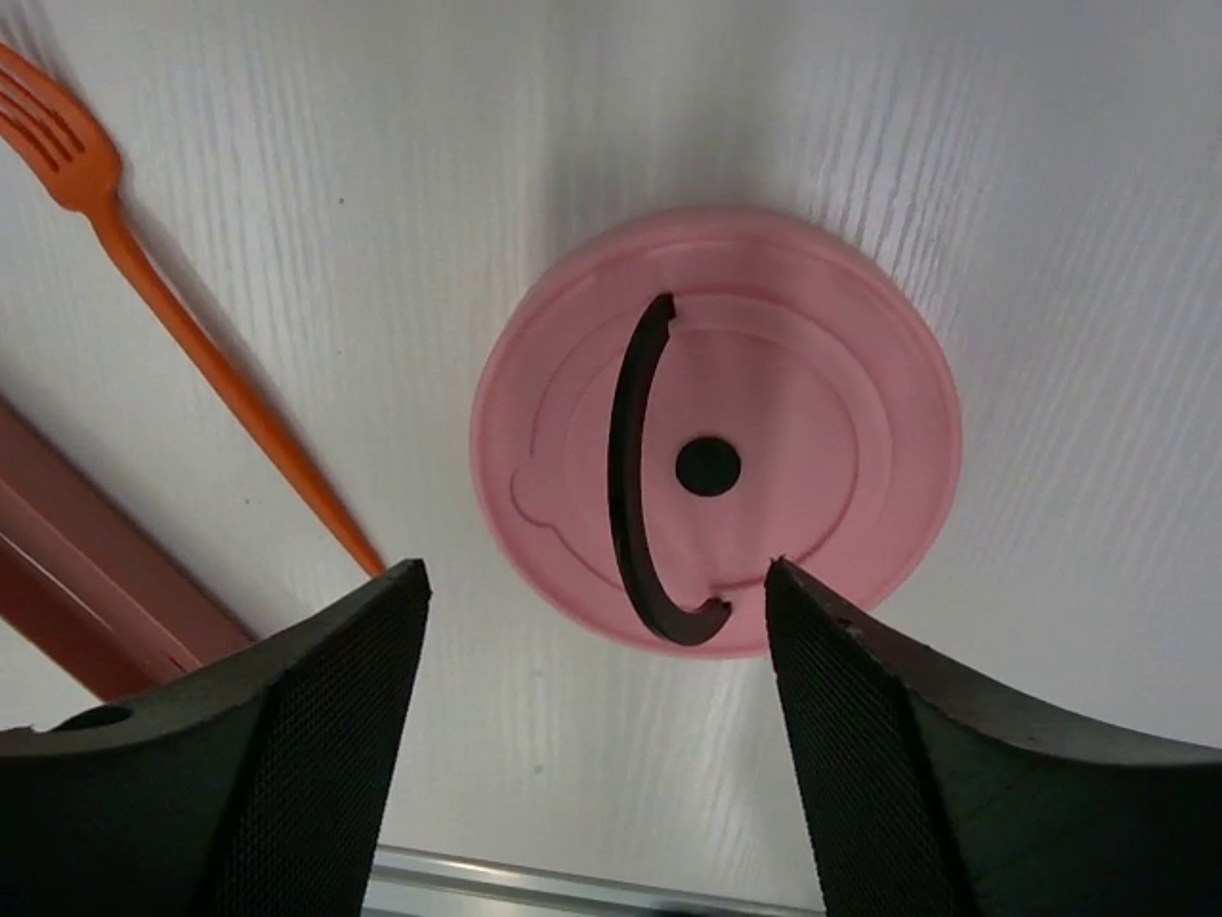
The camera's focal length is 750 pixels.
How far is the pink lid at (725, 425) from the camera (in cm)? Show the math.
Physical size ≈ 12.3 cm
Edges: (490, 522), (935, 339)
Size in the image = √((935 - 490)² + (522 - 339)²) = 481 px
Distance = focal length × physical size / size in the image = 750 × 12.3 / 481 = 19.2 cm
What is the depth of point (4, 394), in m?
0.22
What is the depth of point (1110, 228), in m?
0.17
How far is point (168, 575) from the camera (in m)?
0.24
